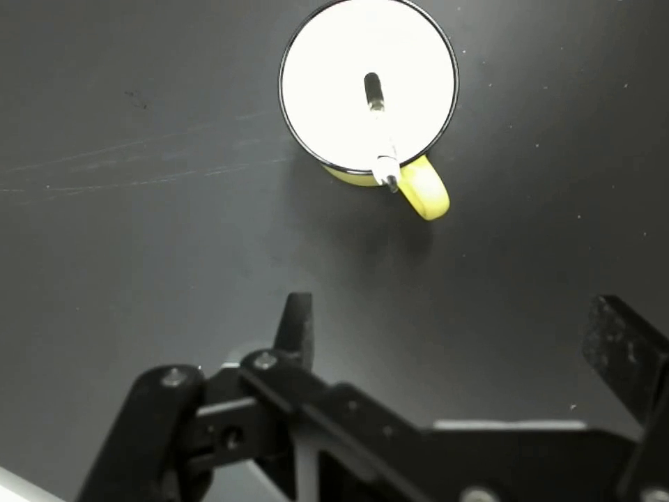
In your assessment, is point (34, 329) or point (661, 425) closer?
point (661, 425)

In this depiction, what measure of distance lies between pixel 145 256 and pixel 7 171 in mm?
117

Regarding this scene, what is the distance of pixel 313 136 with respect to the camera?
27.0cm

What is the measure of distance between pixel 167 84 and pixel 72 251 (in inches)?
5.36

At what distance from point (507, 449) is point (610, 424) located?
1.013 feet

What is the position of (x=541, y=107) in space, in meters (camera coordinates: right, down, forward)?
(0.141, -0.098, 0.344)

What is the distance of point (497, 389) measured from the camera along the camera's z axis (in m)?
0.35

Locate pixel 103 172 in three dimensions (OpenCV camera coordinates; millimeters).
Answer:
(-163, -55, 369)

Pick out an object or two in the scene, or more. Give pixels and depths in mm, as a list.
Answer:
- pen (387, 168): 246 mm

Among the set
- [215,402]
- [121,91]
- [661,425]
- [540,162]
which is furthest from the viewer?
[121,91]

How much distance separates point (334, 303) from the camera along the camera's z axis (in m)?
0.36

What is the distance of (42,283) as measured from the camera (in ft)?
1.22

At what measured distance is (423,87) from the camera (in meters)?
0.27

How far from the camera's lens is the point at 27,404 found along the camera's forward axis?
0.37 metres

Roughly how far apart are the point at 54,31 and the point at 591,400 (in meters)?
0.45

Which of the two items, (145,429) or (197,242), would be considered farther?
(197,242)

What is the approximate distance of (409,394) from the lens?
352mm

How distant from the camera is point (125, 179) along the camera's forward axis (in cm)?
36.8
